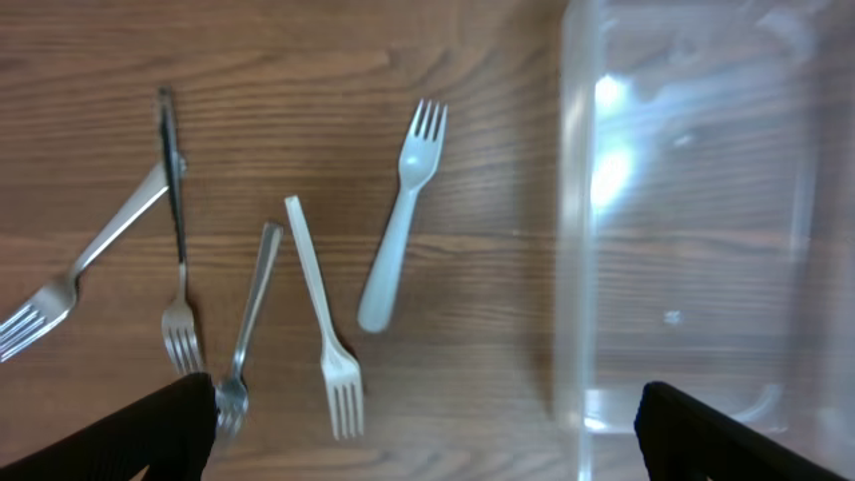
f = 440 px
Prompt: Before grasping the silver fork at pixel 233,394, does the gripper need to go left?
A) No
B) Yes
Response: B

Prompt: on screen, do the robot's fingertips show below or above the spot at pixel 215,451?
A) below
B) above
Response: B

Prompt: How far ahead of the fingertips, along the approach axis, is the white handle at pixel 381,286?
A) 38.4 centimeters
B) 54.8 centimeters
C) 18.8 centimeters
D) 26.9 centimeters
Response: C

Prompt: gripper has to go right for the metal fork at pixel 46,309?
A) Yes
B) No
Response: B

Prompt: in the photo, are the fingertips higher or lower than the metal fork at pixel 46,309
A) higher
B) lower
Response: B

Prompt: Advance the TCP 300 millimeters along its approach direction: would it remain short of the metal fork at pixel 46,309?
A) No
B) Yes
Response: A

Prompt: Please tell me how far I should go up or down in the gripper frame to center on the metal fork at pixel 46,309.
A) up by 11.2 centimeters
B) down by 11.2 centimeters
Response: B

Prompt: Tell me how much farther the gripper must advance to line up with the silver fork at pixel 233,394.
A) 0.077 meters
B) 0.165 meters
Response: B

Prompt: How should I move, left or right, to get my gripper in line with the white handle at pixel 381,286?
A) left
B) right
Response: A

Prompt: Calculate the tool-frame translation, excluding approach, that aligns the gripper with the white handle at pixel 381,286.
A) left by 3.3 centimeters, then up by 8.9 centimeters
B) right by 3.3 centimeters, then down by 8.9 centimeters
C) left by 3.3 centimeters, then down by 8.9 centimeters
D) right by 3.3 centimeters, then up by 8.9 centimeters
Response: C

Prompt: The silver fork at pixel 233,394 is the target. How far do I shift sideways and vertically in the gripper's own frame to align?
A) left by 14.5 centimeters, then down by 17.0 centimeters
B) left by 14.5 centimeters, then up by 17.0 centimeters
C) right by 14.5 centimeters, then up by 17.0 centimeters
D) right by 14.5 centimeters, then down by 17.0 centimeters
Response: A

